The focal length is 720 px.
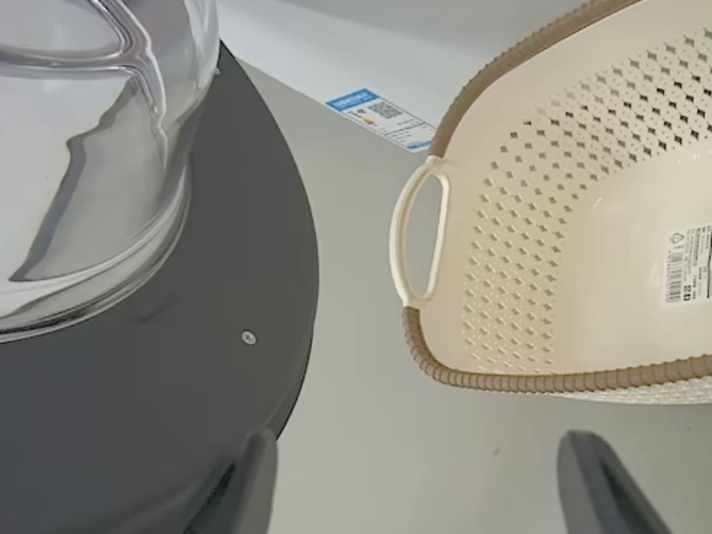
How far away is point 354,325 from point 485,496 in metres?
0.259

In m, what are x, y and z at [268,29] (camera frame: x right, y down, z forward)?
(-0.066, -0.179, 0.565)

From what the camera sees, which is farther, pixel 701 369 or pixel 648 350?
pixel 648 350

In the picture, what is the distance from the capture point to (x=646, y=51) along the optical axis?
42.9cm

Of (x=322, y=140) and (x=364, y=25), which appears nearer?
(x=364, y=25)

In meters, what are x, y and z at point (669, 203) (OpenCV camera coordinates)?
(0.214, -0.043, 0.485)

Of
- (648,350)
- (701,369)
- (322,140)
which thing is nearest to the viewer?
(701,369)

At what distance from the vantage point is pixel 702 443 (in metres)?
0.415

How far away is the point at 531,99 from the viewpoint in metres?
0.487

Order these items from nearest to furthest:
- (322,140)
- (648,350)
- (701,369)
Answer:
(701,369) → (648,350) → (322,140)

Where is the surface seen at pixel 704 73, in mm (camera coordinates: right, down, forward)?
(208, -116, 428)

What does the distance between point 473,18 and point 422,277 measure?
171mm

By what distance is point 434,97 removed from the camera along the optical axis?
1.961 feet

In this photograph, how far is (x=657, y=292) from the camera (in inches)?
18.42

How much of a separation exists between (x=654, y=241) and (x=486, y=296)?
0.121 metres

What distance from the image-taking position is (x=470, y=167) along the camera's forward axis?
503 mm

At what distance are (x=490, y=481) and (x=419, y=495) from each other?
78 mm

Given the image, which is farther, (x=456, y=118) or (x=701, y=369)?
(x=456, y=118)

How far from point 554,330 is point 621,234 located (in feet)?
0.273

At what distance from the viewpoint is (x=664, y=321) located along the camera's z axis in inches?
17.94

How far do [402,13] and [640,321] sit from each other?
261 mm

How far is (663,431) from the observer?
1.437 feet

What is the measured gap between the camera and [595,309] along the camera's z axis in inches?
19.89
